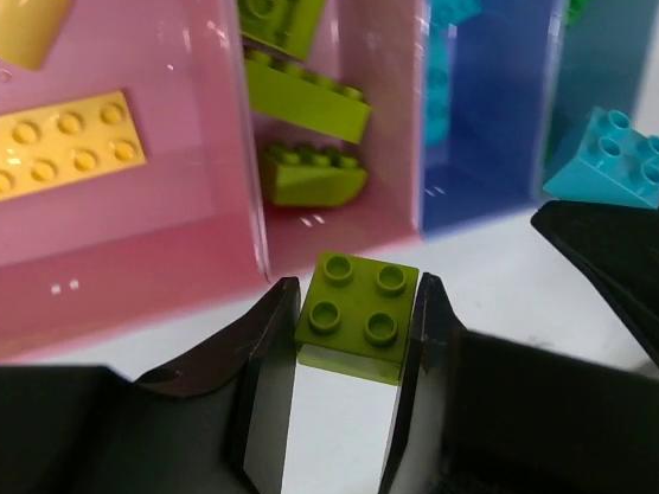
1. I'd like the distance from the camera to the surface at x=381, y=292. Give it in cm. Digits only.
13.6
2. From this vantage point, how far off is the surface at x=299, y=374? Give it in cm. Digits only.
31.7
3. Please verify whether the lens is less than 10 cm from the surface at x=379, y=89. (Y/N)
N.
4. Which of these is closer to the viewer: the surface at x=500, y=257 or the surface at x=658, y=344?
surface at x=658, y=344
